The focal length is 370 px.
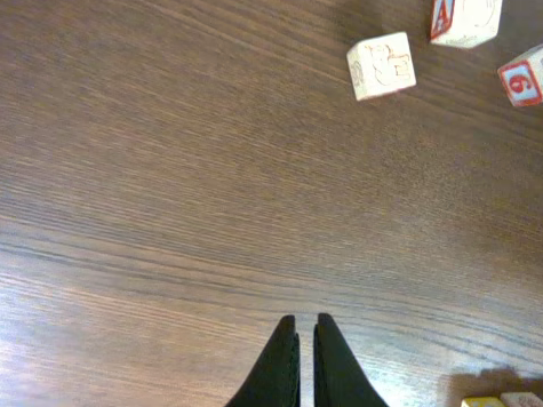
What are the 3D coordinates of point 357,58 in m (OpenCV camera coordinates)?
(0.051, -0.086, 0.217)

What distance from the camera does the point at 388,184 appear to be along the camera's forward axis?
0.820 feet

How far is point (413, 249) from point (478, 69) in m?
0.134

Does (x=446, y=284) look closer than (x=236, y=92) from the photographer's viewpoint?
No

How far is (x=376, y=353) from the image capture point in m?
0.265

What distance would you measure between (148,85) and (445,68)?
0.639 feet

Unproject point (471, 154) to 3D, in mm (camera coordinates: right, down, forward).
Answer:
(142, -35, 250)

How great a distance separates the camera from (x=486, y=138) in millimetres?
249

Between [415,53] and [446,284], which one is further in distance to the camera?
[446,284]

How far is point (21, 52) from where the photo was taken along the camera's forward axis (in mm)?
230

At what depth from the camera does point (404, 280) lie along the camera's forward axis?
25.9 cm

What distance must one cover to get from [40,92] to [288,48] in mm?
151

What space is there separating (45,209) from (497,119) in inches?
12.05

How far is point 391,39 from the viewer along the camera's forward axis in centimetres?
20.8

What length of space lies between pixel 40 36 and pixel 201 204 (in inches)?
5.27

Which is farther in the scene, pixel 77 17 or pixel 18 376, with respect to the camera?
pixel 18 376

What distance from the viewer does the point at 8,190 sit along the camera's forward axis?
0.239 m

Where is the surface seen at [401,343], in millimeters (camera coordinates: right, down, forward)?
(96, 104, 265)

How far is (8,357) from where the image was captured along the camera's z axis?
0.252 meters

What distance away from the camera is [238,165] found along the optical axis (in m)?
0.244

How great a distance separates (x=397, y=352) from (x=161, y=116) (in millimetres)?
232
